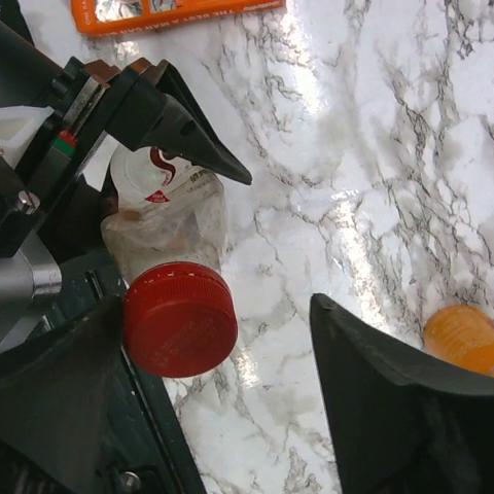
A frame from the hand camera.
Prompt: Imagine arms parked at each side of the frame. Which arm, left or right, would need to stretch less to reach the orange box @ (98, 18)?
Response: left

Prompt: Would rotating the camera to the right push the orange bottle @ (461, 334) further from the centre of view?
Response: no

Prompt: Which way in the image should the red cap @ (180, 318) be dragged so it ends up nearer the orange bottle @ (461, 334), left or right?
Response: right

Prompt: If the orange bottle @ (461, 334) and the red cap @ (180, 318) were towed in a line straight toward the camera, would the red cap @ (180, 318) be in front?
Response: yes

